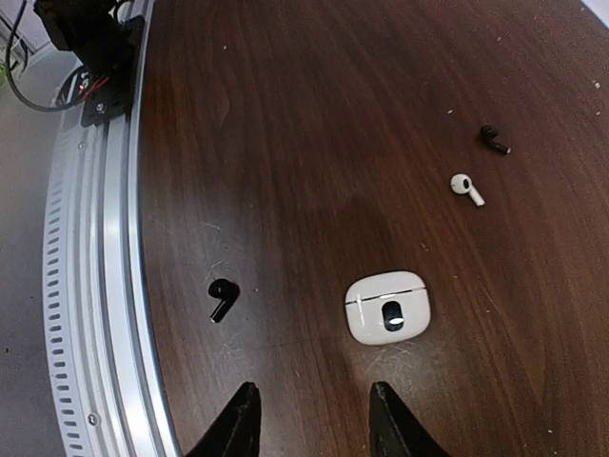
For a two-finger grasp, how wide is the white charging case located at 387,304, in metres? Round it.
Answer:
roughly 0.05 m
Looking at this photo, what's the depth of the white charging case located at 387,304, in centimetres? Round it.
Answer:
Maybe 19 cm.
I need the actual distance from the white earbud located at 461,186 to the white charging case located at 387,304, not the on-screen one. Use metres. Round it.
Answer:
0.11 m or so.
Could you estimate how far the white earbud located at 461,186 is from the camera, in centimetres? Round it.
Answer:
About 22 cm from the camera.
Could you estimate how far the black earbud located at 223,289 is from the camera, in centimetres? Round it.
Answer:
Around 22 cm.
